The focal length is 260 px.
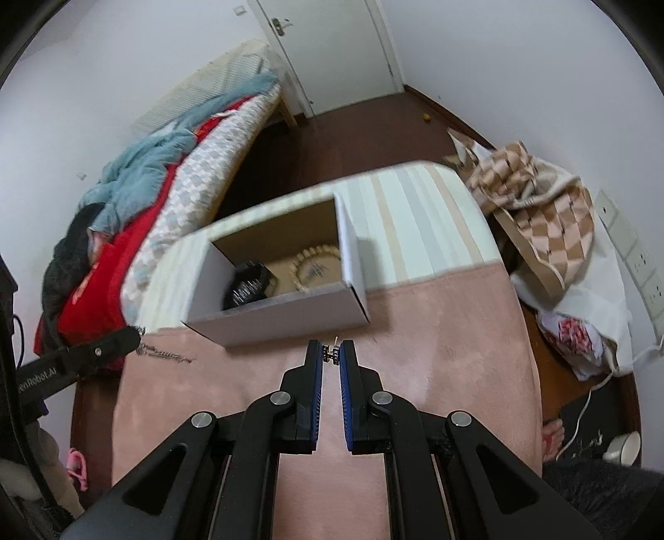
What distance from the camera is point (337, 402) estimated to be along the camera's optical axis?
0.20m

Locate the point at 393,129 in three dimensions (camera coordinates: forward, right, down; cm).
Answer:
(134.5, 38.8, -94.3)

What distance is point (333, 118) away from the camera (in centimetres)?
174.7

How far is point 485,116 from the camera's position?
806mm

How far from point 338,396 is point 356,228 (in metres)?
0.20

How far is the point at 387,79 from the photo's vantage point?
64.70 inches

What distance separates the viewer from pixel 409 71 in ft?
4.65

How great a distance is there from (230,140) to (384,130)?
971mm

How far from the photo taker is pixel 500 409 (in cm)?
15.3

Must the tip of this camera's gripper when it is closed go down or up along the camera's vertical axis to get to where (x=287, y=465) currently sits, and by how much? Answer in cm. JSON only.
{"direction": "down", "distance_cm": 12.6}

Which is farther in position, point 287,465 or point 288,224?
point 288,224

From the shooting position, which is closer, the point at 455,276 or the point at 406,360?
the point at 406,360

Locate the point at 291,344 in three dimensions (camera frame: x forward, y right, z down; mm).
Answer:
(252, -40, 64)

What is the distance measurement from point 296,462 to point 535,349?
647 millimetres

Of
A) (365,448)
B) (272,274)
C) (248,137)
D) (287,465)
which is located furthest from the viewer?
(248,137)

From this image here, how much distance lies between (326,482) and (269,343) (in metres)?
0.15

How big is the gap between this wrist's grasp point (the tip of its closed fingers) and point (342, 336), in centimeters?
11.2

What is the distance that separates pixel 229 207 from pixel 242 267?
1.27 metres

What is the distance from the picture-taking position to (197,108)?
1532mm

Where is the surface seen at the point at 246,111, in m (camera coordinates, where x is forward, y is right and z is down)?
(1.046, -0.428, -0.873)

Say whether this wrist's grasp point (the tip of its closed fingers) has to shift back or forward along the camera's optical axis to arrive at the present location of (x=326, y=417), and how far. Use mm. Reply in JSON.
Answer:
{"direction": "forward", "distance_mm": 71}

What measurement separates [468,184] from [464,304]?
551mm

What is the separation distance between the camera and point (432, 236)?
267 mm

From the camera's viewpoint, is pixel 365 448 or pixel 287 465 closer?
pixel 365 448

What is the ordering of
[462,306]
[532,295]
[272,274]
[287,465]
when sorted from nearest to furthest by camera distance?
[287,465], [462,306], [272,274], [532,295]

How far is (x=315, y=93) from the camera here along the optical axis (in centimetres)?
176.0

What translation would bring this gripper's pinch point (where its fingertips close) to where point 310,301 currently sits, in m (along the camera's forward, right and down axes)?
(0.072, -0.017, -0.021)
